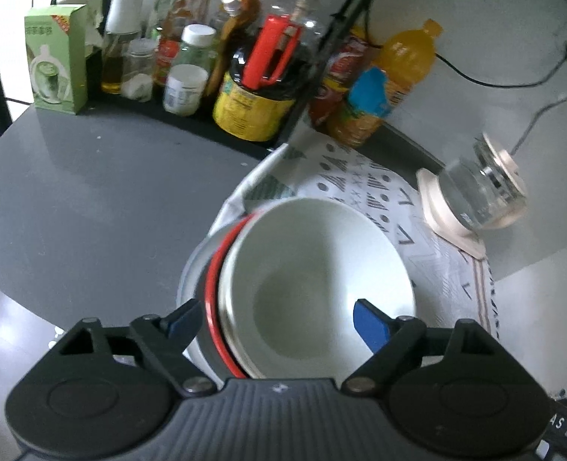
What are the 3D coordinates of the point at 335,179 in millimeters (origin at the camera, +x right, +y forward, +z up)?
(84, 435, 81)

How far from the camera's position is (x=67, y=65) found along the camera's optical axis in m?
0.225

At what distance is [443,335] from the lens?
0.083 metres

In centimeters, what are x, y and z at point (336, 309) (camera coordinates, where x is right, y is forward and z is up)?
(4.8, 24.2, -7.1)

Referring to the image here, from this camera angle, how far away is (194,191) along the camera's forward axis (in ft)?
1.073

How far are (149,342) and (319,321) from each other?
0.604 ft

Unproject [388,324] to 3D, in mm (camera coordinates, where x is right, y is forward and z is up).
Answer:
(43, 105, -39)

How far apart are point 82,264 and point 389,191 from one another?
484 mm

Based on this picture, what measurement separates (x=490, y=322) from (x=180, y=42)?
0.763 metres

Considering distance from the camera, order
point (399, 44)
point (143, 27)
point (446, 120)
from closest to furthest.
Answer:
point (143, 27) < point (399, 44) < point (446, 120)

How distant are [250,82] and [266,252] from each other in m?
0.207

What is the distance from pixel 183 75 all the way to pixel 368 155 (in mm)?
358

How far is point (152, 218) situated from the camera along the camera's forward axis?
290 mm

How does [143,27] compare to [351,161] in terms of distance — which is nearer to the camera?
[143,27]

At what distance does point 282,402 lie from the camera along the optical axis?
5.2 centimetres

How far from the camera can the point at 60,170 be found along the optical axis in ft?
0.851

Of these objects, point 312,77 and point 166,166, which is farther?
point 166,166

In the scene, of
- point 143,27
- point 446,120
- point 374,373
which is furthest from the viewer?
point 446,120

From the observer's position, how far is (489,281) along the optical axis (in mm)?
533

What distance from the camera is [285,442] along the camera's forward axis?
4.1cm

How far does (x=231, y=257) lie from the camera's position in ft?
0.536

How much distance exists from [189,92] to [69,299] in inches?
11.57

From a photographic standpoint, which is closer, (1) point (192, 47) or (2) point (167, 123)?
(1) point (192, 47)
